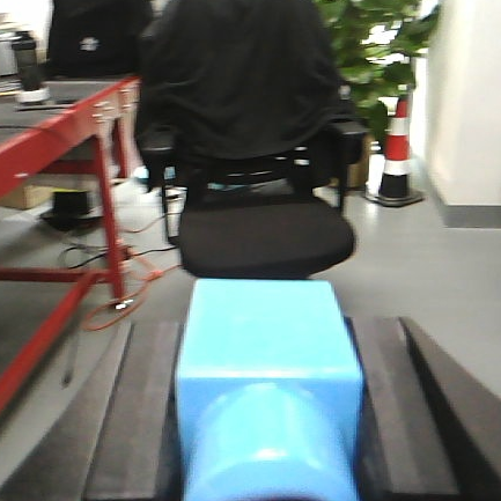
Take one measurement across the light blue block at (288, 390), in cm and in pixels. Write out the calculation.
Actual size ≈ 2.9 cm
Edge pixels: (176, 390), (361, 390)
Size in the image = 361 - 176 = 185 px
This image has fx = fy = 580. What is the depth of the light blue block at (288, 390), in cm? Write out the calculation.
Distance from the camera = focal length · actual size / size in the image = 580 · 2.9 / 185 = 9.1 cm
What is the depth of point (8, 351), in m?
1.810
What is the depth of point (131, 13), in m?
2.018
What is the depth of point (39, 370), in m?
1.717
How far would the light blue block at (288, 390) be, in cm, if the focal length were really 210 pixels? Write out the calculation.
Distance from the camera = focal length · actual size / size in the image = 210 · 2.9 / 185 = 3.3 cm
